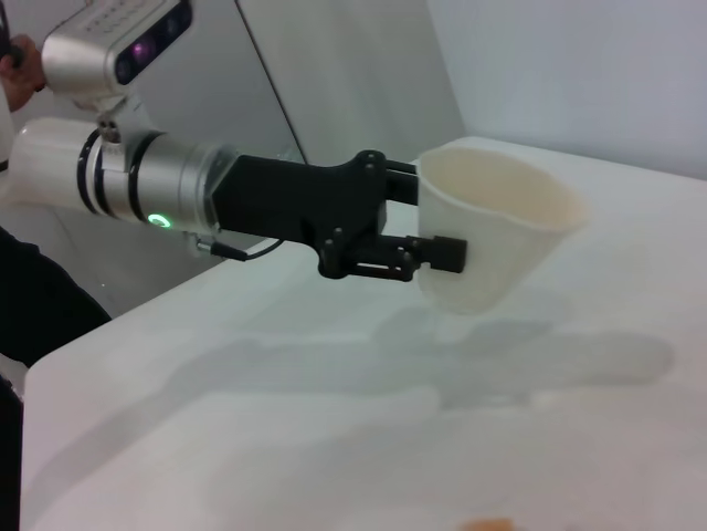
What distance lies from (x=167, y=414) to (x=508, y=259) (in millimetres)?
319

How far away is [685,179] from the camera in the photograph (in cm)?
59.3

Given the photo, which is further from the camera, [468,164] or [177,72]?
[177,72]

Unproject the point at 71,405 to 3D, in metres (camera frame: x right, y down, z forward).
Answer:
(-0.263, 0.125, 0.613)

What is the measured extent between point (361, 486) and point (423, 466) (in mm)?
40

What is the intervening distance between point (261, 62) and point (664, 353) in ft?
4.921

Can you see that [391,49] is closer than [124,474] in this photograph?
No

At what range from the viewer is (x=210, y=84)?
1695 millimetres

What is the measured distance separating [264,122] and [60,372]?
3.963 ft

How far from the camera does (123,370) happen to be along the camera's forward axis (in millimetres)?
638

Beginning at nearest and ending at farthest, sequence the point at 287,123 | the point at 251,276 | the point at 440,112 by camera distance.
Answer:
the point at 251,276, the point at 440,112, the point at 287,123

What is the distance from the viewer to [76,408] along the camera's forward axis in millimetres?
605

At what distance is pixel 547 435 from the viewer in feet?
1.294

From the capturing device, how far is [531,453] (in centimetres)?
38.7

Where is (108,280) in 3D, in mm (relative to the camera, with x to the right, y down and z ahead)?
(-678, 35, 1811)

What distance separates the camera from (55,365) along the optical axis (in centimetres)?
69.6

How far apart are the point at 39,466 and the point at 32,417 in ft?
0.289

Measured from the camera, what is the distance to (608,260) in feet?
1.734

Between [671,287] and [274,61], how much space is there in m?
1.390

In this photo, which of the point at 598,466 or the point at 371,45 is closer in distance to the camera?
the point at 598,466

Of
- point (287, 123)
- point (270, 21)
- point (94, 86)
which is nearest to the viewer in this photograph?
point (94, 86)

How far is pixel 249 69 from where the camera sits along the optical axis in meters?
1.718

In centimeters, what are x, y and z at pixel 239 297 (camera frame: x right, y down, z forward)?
(-12.6, 3.1, 69.2)
